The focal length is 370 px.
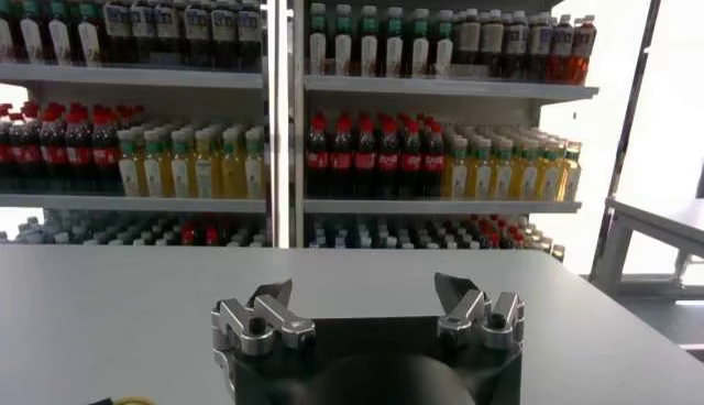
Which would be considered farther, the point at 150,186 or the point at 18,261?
the point at 150,186

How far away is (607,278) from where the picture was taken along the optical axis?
1.032 meters

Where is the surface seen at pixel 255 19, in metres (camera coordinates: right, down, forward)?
(-0.281, -0.523, 1.013)

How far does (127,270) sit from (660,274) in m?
2.561

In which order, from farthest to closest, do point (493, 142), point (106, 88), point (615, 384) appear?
point (106, 88) > point (493, 142) > point (615, 384)

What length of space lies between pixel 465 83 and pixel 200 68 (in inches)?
29.92

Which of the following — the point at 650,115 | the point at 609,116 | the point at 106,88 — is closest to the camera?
the point at 106,88

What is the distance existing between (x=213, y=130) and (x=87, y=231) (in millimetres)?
550

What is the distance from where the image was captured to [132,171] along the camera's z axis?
3.479 ft

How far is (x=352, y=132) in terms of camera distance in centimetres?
112.2

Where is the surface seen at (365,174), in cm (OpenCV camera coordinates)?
(2.9, -9.8, 111.2)

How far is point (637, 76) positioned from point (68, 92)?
184.5 centimetres

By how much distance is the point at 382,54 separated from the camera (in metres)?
1.073

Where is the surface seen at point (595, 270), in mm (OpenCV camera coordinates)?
(740, 196, 1120)

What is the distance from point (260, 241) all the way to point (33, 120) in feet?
2.437

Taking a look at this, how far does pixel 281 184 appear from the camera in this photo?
0.973m

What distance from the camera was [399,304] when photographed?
1.456ft

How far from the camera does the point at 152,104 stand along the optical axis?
1.333 m

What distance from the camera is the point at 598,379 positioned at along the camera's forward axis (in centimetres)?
33.5

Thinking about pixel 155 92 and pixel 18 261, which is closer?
pixel 18 261

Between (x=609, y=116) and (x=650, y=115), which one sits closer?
(x=609, y=116)

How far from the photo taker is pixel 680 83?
1648 millimetres

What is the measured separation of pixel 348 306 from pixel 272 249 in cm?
19.5
